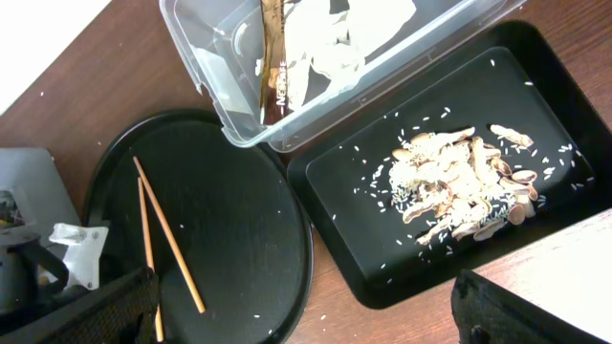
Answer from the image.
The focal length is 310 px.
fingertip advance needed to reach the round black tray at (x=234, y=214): 27.3 cm.
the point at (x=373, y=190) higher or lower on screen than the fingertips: Higher.
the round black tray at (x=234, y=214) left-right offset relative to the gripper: 9.1 cm to the left.
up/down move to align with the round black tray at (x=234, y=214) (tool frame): 14.8 cm down.
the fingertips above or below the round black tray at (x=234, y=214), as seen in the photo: Below.
